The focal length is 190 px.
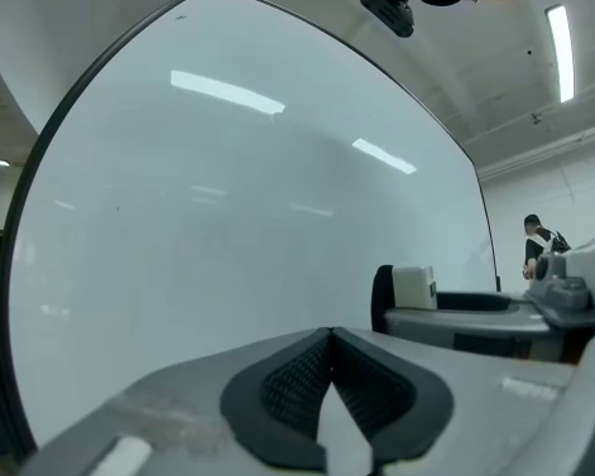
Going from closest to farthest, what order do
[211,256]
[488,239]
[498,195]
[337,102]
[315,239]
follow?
[211,256] → [315,239] → [337,102] → [488,239] → [498,195]

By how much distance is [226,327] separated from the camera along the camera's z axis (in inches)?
6.79

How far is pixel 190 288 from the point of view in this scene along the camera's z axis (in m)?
0.164

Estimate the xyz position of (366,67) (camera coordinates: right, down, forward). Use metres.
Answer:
(0.154, -0.407, 0.335)

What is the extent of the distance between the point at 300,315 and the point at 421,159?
41.0 centimetres

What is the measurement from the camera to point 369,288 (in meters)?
0.248

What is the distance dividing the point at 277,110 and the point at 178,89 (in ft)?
0.411

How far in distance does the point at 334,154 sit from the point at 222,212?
0.166m

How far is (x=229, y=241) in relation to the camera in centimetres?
18.4

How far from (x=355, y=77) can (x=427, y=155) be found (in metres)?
0.251

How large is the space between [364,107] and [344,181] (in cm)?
18.2

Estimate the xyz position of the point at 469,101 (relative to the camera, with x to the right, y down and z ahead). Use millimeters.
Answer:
(2479, -2020, 1730)

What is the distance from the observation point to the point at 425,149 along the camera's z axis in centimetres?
37.4

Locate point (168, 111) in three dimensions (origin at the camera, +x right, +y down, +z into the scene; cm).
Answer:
(-14.5, -13.4, 16.7)

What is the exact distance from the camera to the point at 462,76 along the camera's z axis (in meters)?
1.511

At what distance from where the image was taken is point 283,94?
0.228m

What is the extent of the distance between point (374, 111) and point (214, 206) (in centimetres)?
34.0

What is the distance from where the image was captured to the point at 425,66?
64.95 inches

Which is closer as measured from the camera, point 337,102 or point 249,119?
point 249,119

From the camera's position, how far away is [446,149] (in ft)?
1.470

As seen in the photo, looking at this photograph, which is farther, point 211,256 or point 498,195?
point 498,195

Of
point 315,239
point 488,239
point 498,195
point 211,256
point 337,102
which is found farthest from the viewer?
point 498,195

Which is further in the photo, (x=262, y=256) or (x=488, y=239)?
(x=488, y=239)
